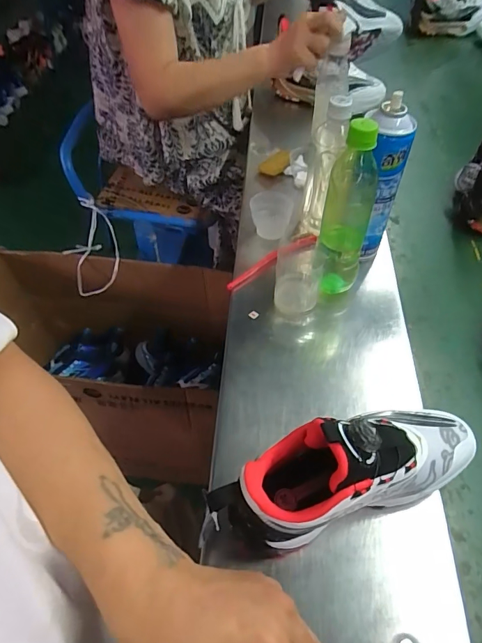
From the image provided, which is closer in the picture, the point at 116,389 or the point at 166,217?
the point at 116,389

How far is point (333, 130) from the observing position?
0.568 meters

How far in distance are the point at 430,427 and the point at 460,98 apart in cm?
103.4

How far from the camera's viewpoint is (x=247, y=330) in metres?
0.552

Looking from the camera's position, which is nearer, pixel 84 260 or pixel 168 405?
pixel 168 405

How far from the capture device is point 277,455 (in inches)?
13.04

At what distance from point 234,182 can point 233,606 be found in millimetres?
888

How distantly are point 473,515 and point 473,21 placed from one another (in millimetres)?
1461

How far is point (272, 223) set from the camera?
66.8 centimetres

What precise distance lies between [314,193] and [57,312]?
805 mm

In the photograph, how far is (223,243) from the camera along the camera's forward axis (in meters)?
1.089

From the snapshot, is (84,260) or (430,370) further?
(84,260)

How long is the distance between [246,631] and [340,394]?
28.3cm

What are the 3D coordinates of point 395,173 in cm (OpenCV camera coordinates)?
(19.5, -18.1, 53.4)

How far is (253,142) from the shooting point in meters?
0.972

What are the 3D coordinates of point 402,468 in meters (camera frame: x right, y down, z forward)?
(0.139, 0.126, 0.331)

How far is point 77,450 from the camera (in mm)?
304

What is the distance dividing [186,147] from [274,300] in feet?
1.724

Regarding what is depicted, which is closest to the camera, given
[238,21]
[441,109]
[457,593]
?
[457,593]

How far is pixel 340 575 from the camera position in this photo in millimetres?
340

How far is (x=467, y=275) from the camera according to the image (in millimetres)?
644

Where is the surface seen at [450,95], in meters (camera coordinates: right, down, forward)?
(0.533, -0.563, 1.094)

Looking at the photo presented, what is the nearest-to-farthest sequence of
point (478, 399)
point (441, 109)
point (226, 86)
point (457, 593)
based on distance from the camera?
1. point (457, 593)
2. point (478, 399)
3. point (226, 86)
4. point (441, 109)
